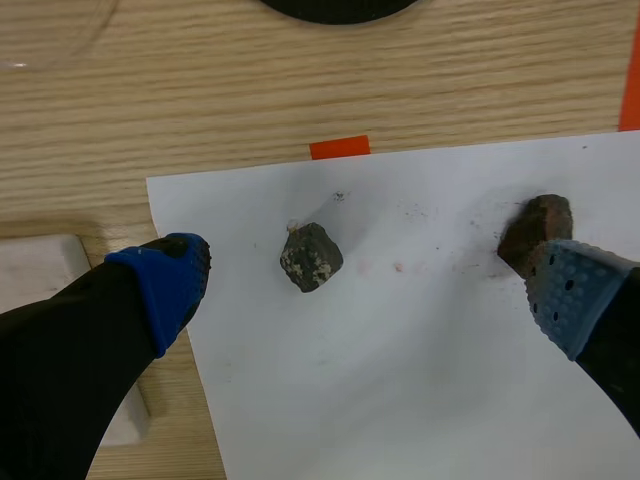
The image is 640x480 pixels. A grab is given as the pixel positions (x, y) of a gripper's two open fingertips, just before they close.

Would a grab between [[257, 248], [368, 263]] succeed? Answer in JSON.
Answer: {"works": true}

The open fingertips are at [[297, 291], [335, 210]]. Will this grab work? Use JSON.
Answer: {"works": true}

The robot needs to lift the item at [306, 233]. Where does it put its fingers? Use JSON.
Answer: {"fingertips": [[261, 273], [361, 225]]}

